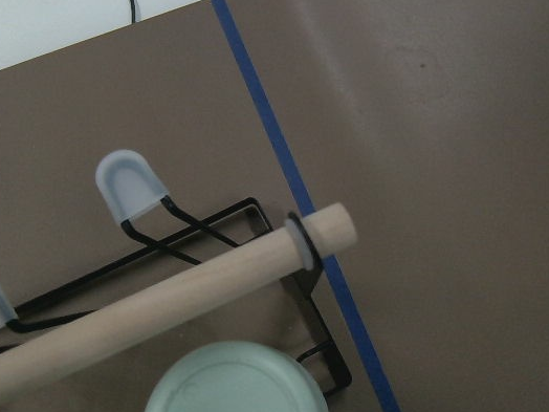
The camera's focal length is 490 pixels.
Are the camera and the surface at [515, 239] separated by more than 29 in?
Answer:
no
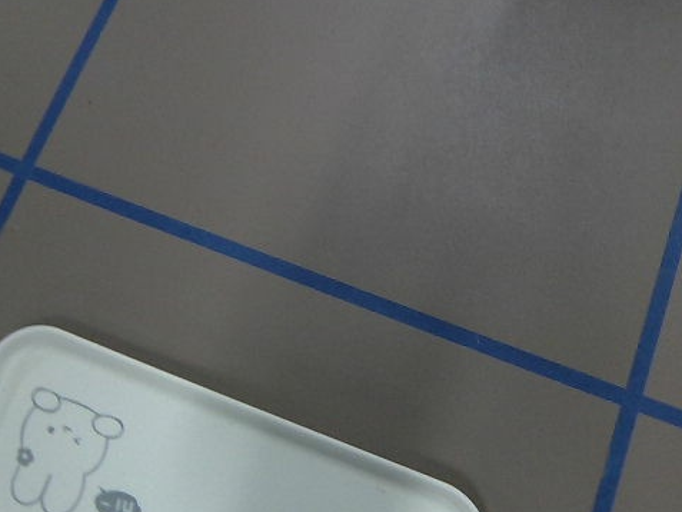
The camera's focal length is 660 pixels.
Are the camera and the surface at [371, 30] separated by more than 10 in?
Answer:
yes
